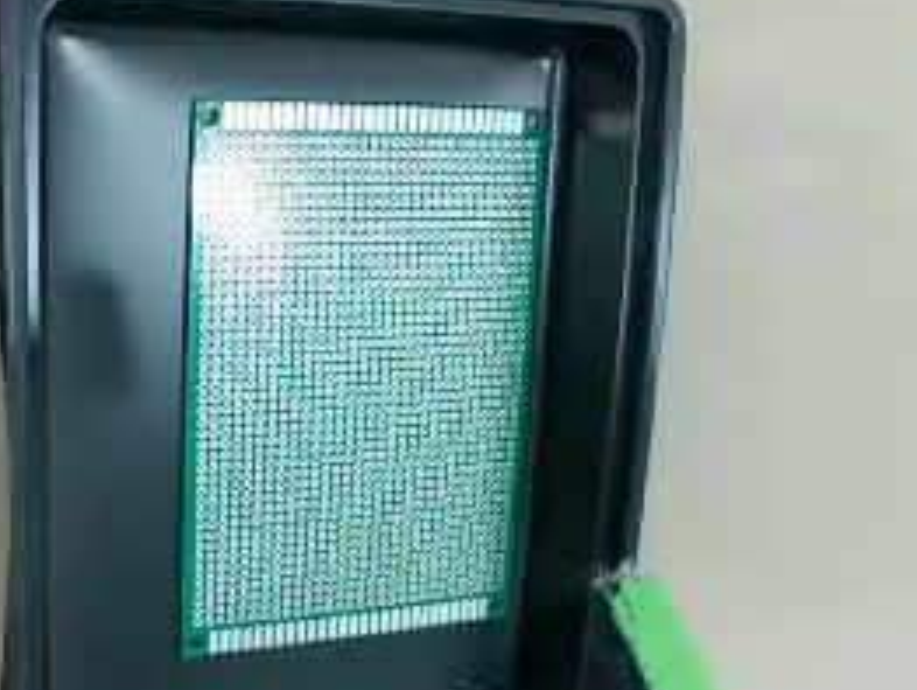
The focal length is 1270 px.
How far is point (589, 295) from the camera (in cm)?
26.7
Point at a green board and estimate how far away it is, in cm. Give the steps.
Location: (362, 232)
Opposite edges: (355, 636), (370, 108)
Span in the image = √((370 − 355)² + (636 − 108)²) = 528 px
Physical span ≈ 11.7 cm
Distance from the camera = focal length × physical span ÷ span in the image = 1270 × 11.7 ÷ 528 = 28.1 cm
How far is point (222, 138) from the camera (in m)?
0.250
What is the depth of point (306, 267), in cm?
26.1
